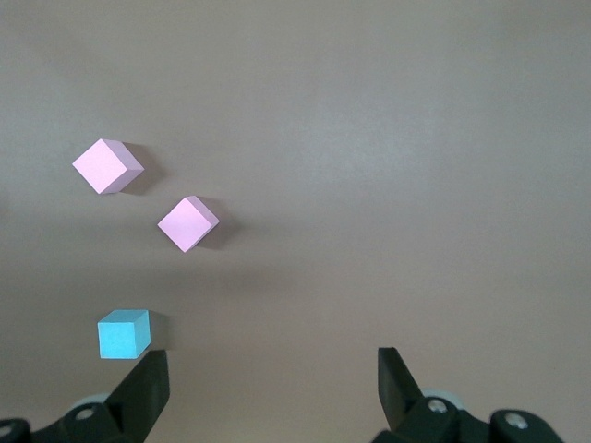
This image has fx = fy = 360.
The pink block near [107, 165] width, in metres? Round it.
Roughly 0.08 metres

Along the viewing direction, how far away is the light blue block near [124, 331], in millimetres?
Roughly 564 millimetres

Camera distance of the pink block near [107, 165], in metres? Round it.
Roughly 0.52 metres

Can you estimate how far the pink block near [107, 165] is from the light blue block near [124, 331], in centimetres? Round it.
Roughly 26 centimetres

